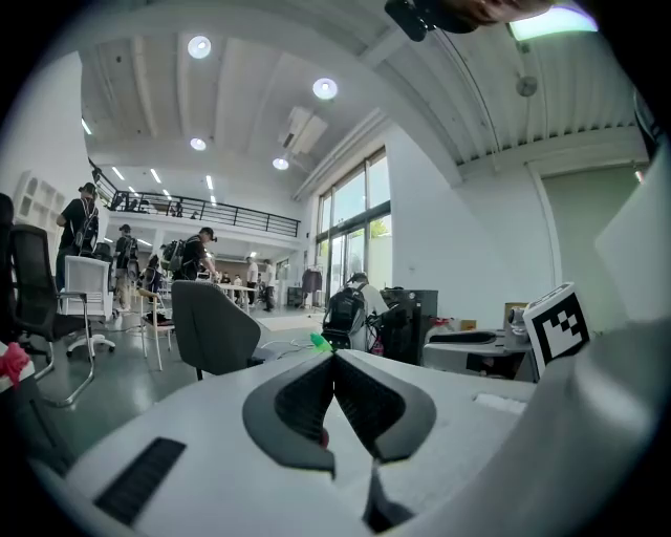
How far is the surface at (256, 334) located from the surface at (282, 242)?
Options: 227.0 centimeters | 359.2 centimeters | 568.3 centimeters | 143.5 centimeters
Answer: 568.3 centimeters
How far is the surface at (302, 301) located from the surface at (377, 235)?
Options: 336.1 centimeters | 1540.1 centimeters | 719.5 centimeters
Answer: 336.1 centimeters
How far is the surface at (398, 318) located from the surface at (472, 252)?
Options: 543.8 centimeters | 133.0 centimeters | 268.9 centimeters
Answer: 133.0 centimeters
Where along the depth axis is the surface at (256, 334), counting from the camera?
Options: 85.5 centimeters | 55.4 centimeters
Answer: 55.4 centimeters
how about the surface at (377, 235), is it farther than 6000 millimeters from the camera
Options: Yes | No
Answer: No
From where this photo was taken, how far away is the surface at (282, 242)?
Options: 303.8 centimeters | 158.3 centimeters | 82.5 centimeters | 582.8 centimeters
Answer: 582.8 centimeters
